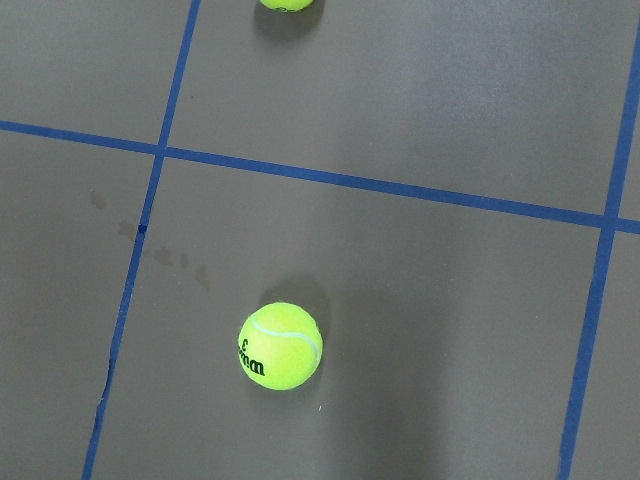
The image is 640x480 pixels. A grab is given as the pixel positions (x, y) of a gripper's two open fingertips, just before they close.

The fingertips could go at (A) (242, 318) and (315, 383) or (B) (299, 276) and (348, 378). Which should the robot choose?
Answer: A

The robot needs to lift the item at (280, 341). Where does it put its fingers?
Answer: [[262, 293], [305, 396]]

